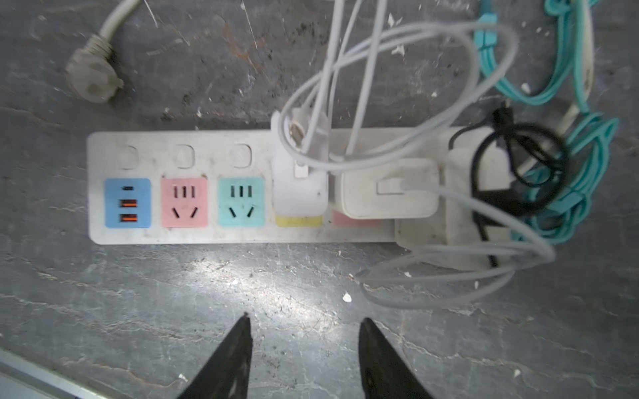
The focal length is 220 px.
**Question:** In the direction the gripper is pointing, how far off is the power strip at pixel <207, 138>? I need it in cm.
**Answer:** 10.3 cm

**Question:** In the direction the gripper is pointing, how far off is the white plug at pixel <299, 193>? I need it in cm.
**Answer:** 3.9 cm

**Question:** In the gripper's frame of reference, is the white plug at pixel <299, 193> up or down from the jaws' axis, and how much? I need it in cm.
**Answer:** 4.0 cm up

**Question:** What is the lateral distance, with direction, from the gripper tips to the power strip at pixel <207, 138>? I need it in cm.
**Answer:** 6.9 cm to the left

